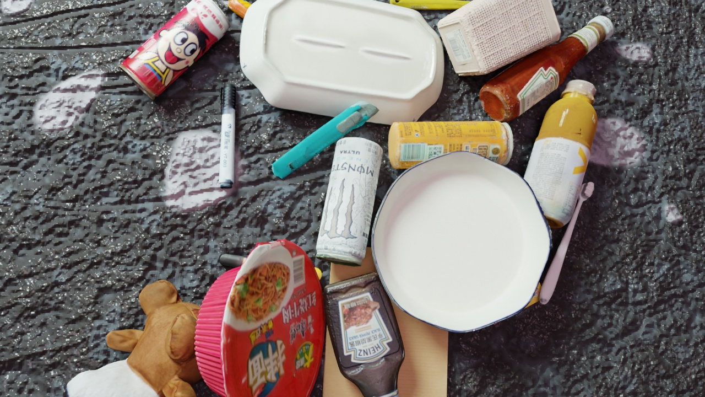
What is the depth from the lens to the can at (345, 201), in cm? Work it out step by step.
Opposite edges: (361, 137), (338, 263)
True size across the line of sight ≈ 15.2 cm
Size in the image = √((361 − 338)² + (263 − 137)²) = 128 px
Focal length ≈ 510 px
Distance = focal length × true size ÷ size in the image = 510 × 15.2 ÷ 128 = 60.6 cm
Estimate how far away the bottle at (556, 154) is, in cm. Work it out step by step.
Opposite edges: (590, 82), (548, 223)
True size across the line of sight ≈ 18.6 cm
Size in the image = √((590 − 548)² + (223 − 82)²) = 147 px
Distance = focal length × true size ÷ size in the image = 510 × 18.6 ÷ 147 = 64.5 cm
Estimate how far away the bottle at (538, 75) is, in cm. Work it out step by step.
Opposite edges: (485, 112), (613, 24)
True size across the line of sight ≈ 20.3 cm
Size in the image = √((613 − 485)² + (112 − 24)²) = 155 px
Distance = focal length × true size ÷ size in the image = 510 × 20.3 ÷ 155 = 66.8 cm
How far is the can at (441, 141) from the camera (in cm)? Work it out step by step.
Opposite edges: (388, 145), (513, 144)
True size across the line of sight ≈ 15.6 cm
Size in the image = √((513 − 388)² + (145 − 144)²) = 125 px
Distance = focal length × true size ÷ size in the image = 510 × 15.6 ÷ 125 = 63.6 cm
